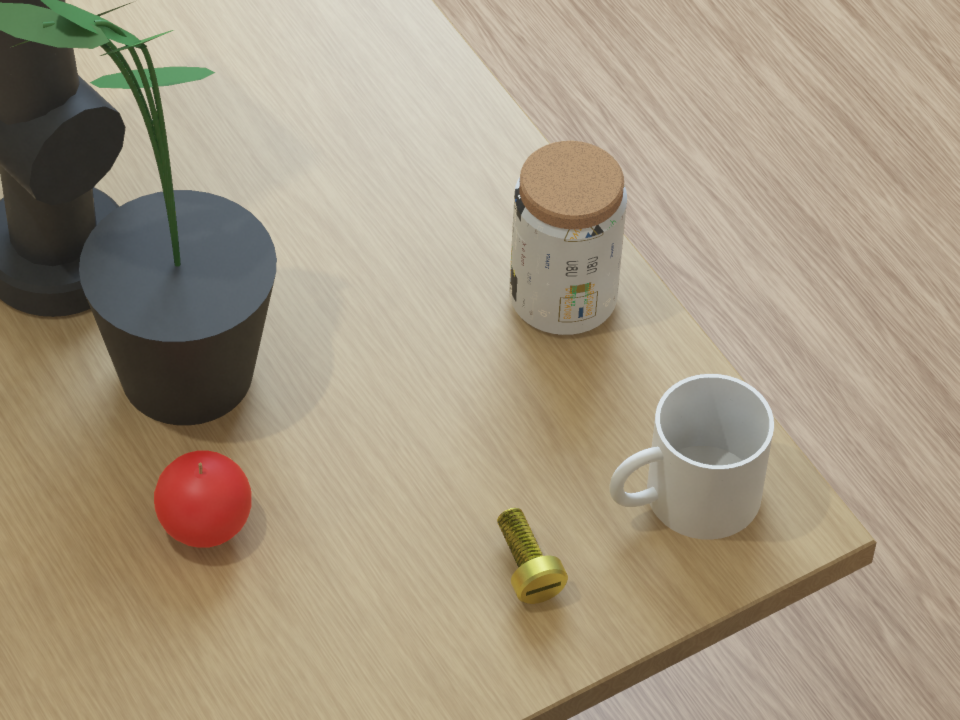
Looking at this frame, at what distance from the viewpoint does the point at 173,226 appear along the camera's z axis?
2.107 meters

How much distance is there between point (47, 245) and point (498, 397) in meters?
0.348

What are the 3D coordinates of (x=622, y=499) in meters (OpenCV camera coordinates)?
(0.100, 0.098, 2.138)

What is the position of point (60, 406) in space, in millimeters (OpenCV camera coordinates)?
(-305, 34, 2219)

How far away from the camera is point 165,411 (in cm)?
219.5

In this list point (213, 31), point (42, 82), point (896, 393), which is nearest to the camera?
point (42, 82)

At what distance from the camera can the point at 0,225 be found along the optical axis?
2.277 metres

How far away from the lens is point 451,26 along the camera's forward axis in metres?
2.464

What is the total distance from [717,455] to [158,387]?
404 millimetres

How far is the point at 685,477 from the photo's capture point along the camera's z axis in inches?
83.16

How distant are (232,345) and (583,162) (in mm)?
287

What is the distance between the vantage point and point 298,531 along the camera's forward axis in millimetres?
2157

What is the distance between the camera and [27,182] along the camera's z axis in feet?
7.014

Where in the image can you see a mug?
[704, 457]

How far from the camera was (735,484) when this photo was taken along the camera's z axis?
83.23 inches

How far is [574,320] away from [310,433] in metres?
0.213

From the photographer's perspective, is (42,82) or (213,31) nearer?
(42,82)

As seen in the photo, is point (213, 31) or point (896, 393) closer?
point (213, 31)
